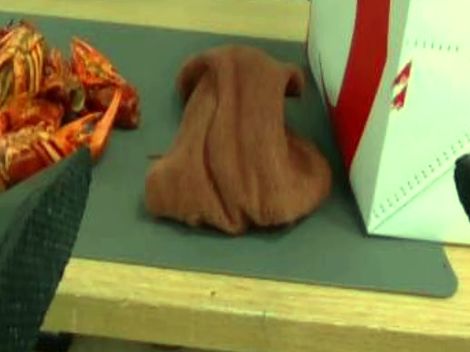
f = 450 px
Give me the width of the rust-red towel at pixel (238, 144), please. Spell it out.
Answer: eleven centimetres
